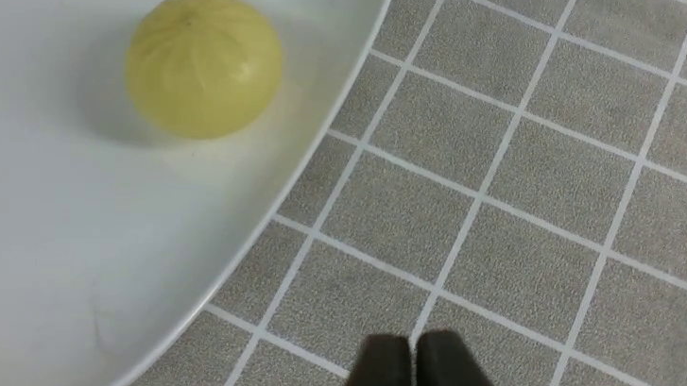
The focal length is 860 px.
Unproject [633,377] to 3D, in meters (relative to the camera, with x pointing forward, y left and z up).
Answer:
(0.288, -0.098, -0.062)

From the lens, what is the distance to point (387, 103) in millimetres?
335

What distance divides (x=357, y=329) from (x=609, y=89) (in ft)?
0.459

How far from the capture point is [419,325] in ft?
0.976

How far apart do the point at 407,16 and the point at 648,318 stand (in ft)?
0.500

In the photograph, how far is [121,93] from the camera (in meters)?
0.333

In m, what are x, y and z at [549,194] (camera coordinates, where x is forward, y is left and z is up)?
(0.317, -0.077, -0.001)

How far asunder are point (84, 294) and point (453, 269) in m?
0.129

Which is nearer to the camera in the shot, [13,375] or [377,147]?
[13,375]

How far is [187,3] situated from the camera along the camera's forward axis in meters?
0.304

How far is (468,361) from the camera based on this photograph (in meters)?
0.105

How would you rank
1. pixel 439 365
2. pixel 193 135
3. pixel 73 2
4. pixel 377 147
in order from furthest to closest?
pixel 73 2, pixel 377 147, pixel 193 135, pixel 439 365

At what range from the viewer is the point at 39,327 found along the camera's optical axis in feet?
0.974

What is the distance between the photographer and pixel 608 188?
1.044 ft

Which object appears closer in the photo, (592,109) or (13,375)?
(13,375)

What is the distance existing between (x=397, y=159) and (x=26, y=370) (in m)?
0.148

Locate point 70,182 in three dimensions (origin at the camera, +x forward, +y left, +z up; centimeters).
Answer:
(31.8, 10.0, 0.4)

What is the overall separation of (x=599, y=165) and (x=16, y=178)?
8.54 inches

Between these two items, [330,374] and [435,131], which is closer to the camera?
[330,374]

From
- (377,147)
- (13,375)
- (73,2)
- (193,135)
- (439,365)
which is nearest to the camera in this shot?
(439,365)

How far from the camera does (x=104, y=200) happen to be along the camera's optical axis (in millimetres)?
315

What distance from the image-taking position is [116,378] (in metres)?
0.266

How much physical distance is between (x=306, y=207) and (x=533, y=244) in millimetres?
84
